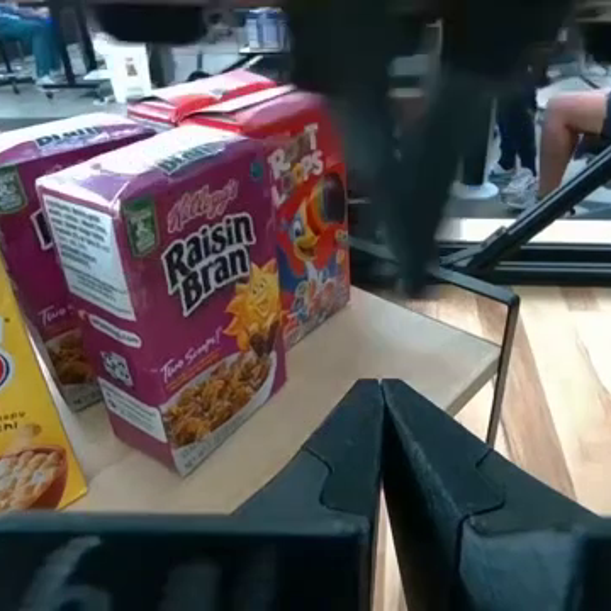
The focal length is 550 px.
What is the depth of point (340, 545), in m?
0.035
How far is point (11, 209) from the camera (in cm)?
20.9
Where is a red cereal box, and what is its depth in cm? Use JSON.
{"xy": [163, 109], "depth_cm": 25.3}
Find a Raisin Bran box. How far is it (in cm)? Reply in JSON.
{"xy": [158, 209], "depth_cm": 18.6}
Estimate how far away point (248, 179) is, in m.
0.217
